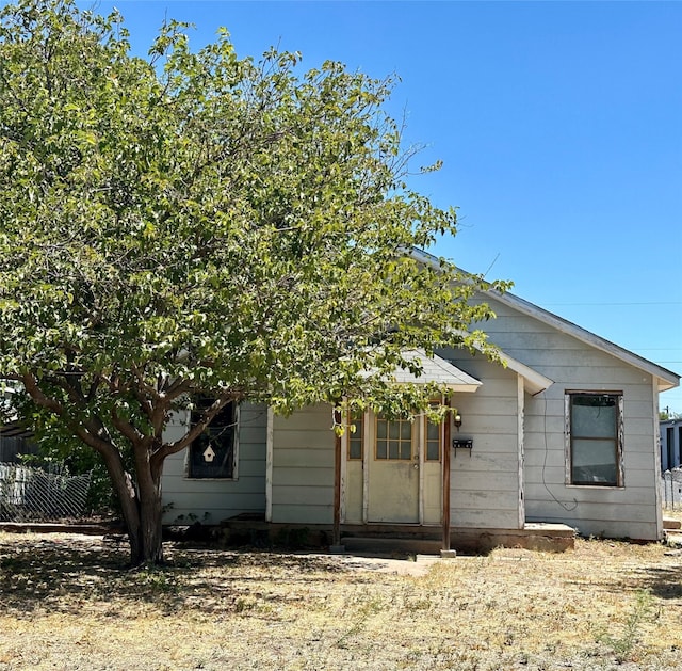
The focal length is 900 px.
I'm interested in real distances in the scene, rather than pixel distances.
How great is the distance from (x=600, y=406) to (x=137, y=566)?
9.06m

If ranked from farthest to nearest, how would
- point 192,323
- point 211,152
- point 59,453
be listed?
point 59,453
point 211,152
point 192,323

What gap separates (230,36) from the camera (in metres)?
10.5

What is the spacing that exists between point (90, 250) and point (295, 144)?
11.8ft

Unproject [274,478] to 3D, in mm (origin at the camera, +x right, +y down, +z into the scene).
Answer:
(-1092, 2342, 14688)

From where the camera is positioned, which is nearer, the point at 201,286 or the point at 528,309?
the point at 201,286

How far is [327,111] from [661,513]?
30.6 ft

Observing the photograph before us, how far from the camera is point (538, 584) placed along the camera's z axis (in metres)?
10.8

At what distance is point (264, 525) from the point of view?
14422 mm

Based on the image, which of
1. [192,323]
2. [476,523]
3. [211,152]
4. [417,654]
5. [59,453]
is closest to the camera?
[417,654]

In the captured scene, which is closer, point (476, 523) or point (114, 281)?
point (114, 281)

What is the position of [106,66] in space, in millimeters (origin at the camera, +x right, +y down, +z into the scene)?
(-2923, -3340, 11141)

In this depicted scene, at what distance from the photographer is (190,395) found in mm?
13633

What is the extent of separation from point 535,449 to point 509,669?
10101mm

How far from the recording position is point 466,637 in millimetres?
7684

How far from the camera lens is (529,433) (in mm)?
16406

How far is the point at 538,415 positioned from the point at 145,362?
9341 millimetres

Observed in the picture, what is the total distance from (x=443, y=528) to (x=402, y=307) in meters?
4.50

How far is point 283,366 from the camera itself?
9.30 meters

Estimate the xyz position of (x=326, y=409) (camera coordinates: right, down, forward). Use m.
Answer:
(-0.24, 1.23, 14.95)

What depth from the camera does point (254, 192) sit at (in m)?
9.80

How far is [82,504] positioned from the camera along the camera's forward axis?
17109mm

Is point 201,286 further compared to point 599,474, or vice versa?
point 599,474
